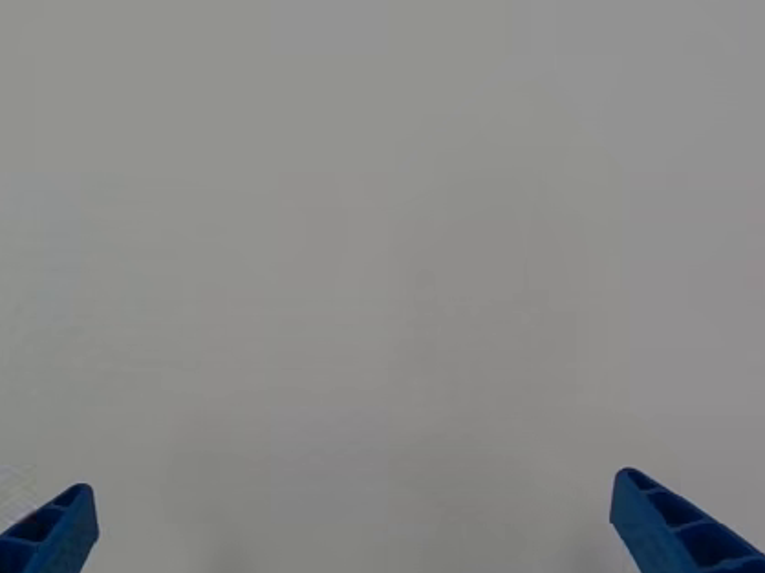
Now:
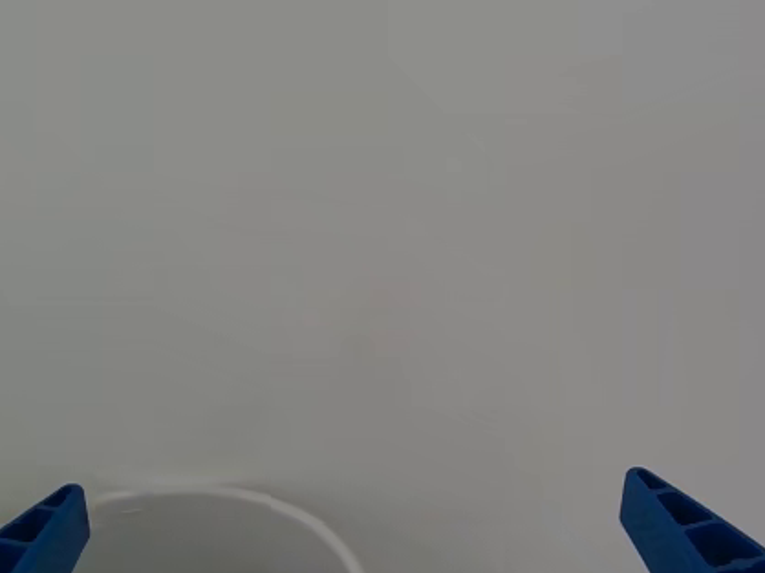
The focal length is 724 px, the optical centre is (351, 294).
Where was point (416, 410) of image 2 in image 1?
out of view
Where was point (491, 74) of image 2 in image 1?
out of view
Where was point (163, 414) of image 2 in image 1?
out of view
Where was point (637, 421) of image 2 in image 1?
out of view
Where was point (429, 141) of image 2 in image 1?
out of view
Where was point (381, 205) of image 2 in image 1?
out of view
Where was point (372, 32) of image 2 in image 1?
out of view
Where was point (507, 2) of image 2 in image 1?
out of view
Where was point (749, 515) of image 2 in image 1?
out of view
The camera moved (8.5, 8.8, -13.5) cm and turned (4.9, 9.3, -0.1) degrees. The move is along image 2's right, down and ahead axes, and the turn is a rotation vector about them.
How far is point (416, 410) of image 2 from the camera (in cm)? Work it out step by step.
In image 1: out of view, so can't triangulate
Depth by eye ≈ 36.1 cm
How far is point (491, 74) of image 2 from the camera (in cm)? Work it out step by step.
In image 1: out of view, so can't triangulate
Depth by eye ≈ 30.4 cm
